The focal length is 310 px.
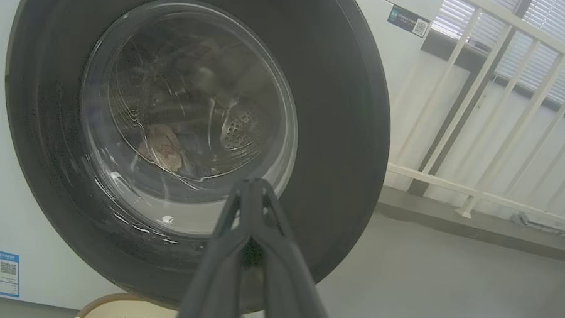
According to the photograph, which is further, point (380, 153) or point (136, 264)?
point (136, 264)

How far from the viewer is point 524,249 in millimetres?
1575

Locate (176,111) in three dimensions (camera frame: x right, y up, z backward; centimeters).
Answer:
(-16.8, 7.5, -47.5)

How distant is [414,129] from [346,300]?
943mm

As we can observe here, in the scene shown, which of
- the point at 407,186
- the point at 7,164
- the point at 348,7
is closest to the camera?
the point at 348,7

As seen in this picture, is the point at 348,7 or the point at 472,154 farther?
the point at 472,154

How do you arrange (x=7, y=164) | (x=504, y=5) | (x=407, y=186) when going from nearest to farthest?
1. (x=7, y=164)
2. (x=504, y=5)
3. (x=407, y=186)

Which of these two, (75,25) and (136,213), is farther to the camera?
(136,213)

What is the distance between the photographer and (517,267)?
55.93 inches

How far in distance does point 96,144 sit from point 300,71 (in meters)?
0.32

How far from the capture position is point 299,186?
1.126 feet

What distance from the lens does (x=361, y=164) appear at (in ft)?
0.98

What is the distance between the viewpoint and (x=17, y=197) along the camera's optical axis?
42.9 cm

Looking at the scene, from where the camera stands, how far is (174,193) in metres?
0.50

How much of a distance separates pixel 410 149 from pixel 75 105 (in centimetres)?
150.4

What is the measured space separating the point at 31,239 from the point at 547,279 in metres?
1.85

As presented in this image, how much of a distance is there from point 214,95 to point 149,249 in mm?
240

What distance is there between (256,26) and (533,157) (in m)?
1.80

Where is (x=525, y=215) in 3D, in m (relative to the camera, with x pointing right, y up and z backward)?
(1.278, -0.295, -1.703)

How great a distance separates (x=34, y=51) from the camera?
310mm

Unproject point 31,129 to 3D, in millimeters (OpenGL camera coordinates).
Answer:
(-311, 36, -352)

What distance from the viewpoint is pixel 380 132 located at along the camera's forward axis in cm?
28.4

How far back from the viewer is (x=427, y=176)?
1580mm
